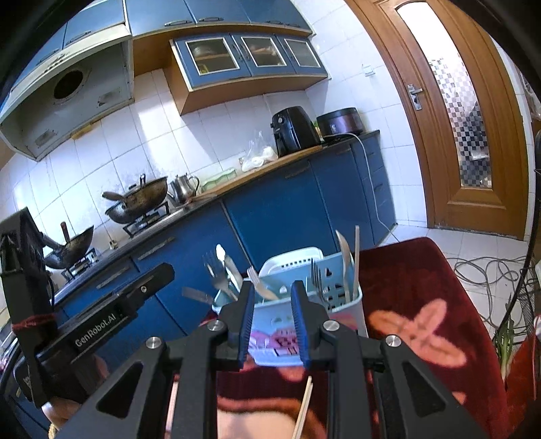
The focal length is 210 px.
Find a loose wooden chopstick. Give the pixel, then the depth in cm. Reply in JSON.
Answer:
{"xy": [302, 409], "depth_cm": 19.0}

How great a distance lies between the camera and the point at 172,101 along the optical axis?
0.979 m

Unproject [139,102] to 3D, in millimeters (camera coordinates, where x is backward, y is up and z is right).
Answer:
(-868, 792, -788)

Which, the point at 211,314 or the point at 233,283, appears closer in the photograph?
the point at 233,283

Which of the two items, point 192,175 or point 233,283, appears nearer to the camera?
point 233,283

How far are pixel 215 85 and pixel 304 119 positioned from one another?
0.558 metres

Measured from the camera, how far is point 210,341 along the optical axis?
70 mm

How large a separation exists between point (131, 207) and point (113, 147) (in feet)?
1.815

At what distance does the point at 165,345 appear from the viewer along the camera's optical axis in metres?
0.070

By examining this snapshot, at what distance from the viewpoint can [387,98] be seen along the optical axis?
1016 mm

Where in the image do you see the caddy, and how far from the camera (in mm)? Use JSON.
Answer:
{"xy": [303, 298], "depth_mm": 103}

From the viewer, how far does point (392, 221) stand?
1.459 meters

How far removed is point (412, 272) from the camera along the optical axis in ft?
1.105

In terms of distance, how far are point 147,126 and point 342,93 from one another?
4.550 feet

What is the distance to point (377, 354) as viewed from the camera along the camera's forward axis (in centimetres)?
6.4

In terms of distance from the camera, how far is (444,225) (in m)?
1.135

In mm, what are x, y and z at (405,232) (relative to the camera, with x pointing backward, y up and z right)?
(-1351, 11, 1033)

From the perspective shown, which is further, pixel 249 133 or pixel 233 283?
pixel 249 133

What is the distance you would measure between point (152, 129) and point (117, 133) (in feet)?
0.725
